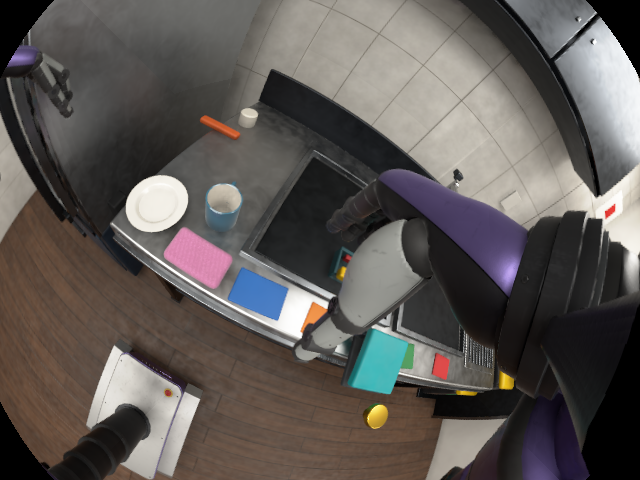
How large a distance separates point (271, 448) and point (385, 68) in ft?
7.914

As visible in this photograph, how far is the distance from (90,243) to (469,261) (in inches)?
73.69

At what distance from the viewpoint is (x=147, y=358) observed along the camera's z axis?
2.814ft

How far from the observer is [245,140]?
2.301 ft

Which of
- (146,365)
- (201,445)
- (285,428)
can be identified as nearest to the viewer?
(146,365)

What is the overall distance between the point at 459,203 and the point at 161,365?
1497 millimetres

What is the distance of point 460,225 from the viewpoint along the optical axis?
0.090m

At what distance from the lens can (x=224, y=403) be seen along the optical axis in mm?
958

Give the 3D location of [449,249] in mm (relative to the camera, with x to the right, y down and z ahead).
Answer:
(63, 5, 92)

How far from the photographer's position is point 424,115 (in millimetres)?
1044

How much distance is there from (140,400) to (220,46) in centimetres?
165.8

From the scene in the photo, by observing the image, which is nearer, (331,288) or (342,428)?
(331,288)

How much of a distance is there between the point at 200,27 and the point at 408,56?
1.017 metres

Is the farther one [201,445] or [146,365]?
[201,445]

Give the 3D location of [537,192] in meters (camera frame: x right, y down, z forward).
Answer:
(1.666, -0.364, 1.023)

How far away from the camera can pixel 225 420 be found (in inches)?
35.46

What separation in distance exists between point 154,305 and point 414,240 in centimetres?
147.5

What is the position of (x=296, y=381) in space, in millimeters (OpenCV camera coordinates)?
(-158, 952, 1233)

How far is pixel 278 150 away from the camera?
2.475 ft

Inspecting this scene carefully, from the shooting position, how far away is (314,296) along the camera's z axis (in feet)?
1.835

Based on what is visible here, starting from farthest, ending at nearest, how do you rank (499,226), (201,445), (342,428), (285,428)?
(342,428), (285,428), (201,445), (499,226)

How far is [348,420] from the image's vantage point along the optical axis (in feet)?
4.002

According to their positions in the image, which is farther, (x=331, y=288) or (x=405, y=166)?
(x=405, y=166)
